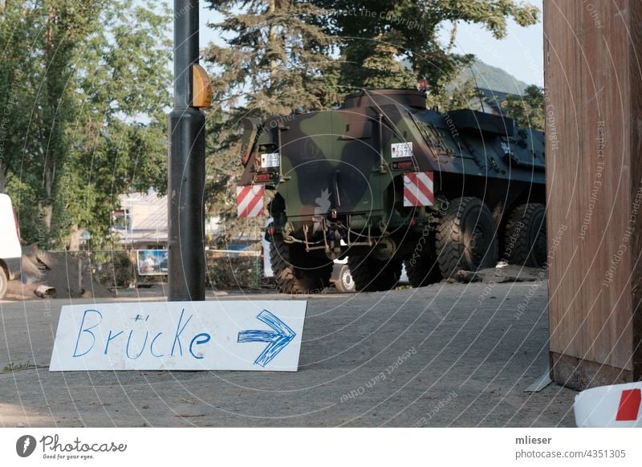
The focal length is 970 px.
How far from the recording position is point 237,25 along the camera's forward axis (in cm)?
2553

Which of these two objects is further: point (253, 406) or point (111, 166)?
point (111, 166)

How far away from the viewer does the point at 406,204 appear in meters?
14.3

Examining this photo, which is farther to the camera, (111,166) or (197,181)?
(111,166)

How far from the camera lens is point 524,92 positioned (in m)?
32.4

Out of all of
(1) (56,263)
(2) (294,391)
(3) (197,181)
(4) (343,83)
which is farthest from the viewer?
(4) (343,83)

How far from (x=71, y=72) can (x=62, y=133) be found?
1.71 meters

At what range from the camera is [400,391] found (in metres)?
6.68

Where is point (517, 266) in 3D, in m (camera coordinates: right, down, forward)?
(3.26, 0.55, 16.09)

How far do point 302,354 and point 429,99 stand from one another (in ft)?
56.1

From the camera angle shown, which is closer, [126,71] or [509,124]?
[509,124]

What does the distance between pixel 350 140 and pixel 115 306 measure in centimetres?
733

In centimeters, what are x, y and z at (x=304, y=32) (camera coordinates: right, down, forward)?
(-44, -534, 2573)

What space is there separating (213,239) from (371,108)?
21189 millimetres

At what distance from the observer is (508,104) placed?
30.6m

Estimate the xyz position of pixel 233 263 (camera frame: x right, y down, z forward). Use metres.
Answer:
(-2.24, 0.77, 24.70)

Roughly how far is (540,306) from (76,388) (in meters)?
5.76

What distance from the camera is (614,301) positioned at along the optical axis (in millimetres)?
5793

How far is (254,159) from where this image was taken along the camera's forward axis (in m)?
15.7

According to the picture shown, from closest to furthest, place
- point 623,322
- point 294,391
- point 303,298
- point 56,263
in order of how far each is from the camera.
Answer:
point 623,322 → point 294,391 → point 303,298 → point 56,263

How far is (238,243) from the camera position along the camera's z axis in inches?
1378

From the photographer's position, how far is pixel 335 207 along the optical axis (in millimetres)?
14891

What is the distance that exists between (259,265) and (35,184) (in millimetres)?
6462
